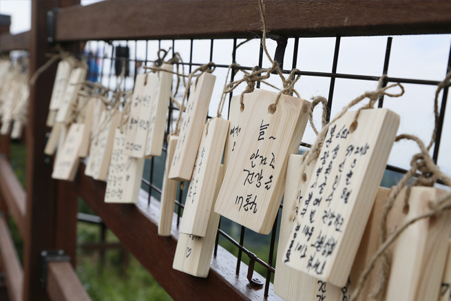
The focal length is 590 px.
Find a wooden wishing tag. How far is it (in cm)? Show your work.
Pixel: (341, 194)
Edge pixels: (311, 275), (374, 109)
Span in pixels = √((374 − 311)² + (275 − 109)²) = 178 px
True span ≈ 11.5 cm
Distance from the camera = focal length × true span / span in pixels = 590 × 11.5 / 178 = 38.1 cm
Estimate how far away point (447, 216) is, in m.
0.359
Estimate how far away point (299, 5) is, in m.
0.474
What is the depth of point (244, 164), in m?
0.466
